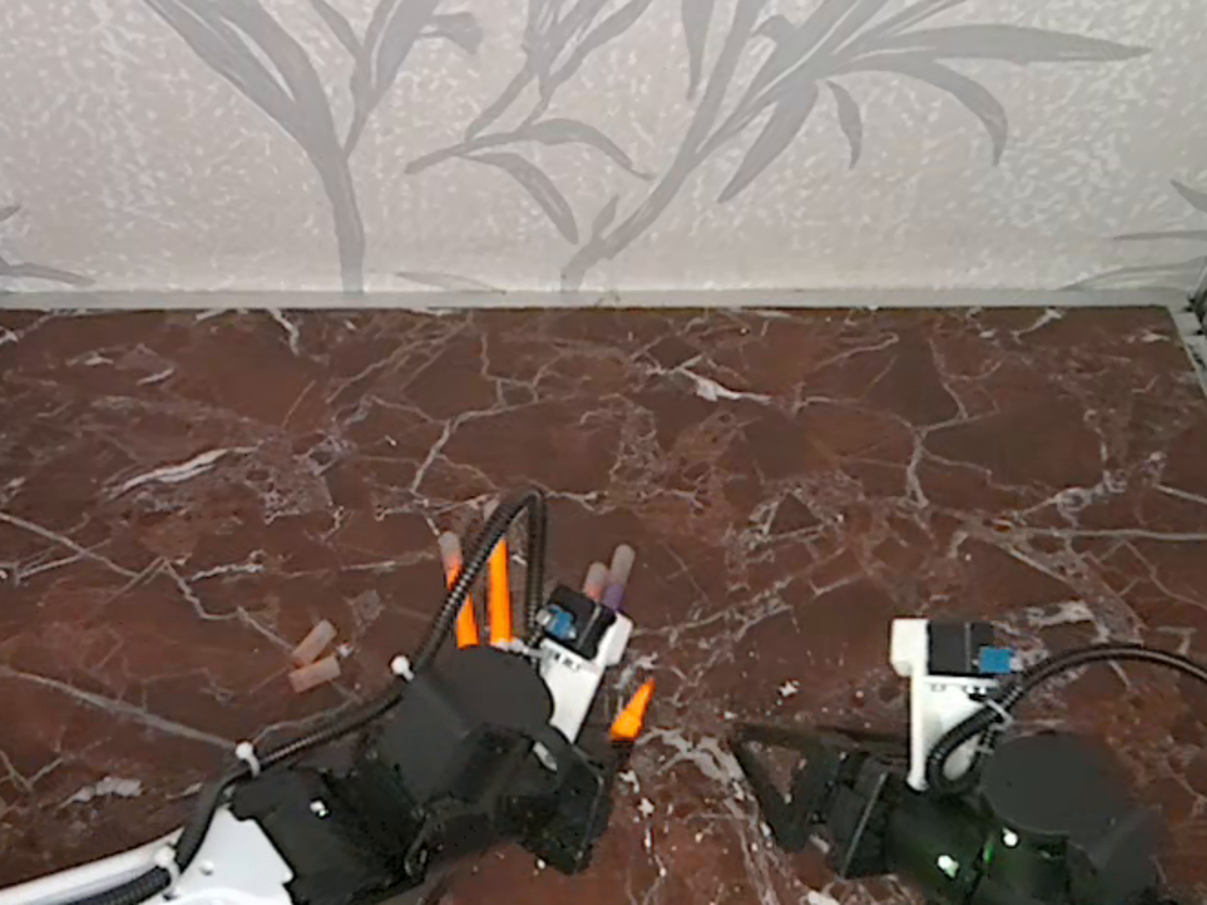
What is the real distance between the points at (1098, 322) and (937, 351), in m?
0.157
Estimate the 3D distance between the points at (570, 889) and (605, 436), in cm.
39.5
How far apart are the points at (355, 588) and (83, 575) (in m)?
0.215
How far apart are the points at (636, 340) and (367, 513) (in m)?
0.299
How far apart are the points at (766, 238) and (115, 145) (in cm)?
58.2
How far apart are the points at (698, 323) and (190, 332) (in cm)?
46.2
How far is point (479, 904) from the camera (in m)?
0.883
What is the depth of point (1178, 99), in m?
1.125
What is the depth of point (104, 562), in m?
1.061
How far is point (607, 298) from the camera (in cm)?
126.8
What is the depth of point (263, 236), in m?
1.225
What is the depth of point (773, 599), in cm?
104.2
